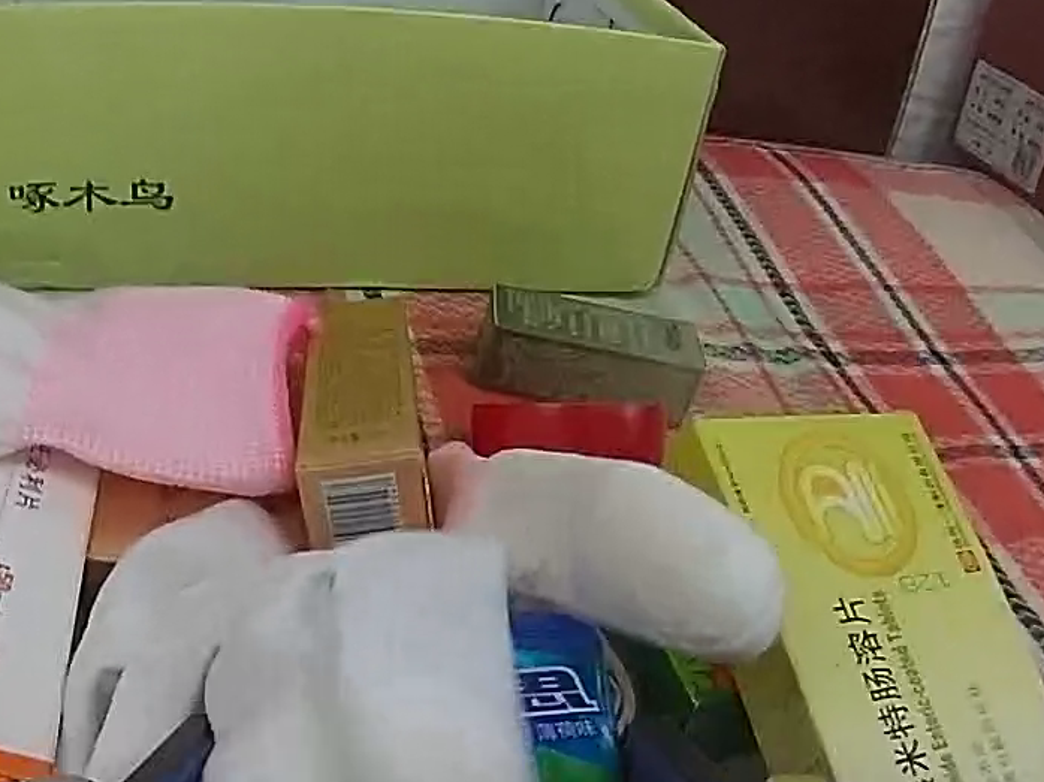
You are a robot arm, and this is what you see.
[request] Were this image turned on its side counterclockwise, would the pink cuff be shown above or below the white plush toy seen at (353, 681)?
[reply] Below.
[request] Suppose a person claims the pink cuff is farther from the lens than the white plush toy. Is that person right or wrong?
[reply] Right.
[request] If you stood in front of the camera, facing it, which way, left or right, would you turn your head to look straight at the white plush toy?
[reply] Right.
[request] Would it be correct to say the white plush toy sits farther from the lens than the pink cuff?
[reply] No.
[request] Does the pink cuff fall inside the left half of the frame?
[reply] Yes.
